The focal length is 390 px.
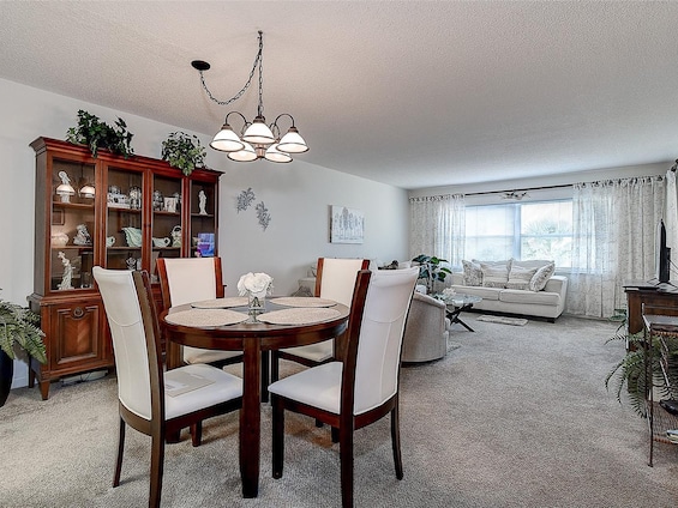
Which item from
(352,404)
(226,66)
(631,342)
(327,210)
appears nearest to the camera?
(352,404)

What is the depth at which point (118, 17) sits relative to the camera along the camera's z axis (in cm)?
206

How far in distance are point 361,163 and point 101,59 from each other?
3.61 meters

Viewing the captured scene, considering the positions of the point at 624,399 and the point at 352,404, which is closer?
the point at 352,404

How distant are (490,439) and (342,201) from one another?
178 inches

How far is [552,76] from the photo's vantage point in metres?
2.77

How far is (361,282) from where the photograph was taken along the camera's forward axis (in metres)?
1.51

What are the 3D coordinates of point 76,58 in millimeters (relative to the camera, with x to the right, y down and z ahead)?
(-1700, -1269, 2505)

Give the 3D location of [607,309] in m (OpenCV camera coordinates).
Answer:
(4.02, 0.83, 5.97)

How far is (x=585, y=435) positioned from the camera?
7.56 feet

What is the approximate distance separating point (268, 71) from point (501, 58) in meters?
1.53

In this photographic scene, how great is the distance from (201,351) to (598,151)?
5.11 m

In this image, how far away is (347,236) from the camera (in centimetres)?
639

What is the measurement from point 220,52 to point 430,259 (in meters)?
5.59

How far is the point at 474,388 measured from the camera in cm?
304

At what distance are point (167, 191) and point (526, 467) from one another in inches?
135

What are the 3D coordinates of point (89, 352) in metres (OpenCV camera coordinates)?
(-1.89, 0.75, 2.93)

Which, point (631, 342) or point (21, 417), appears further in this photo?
point (631, 342)

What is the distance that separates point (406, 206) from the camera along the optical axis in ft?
26.5

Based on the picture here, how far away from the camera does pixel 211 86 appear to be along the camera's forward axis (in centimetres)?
293

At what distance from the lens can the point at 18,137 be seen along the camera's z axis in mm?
2921

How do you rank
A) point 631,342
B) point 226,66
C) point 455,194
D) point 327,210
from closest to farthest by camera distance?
point 226,66
point 631,342
point 327,210
point 455,194
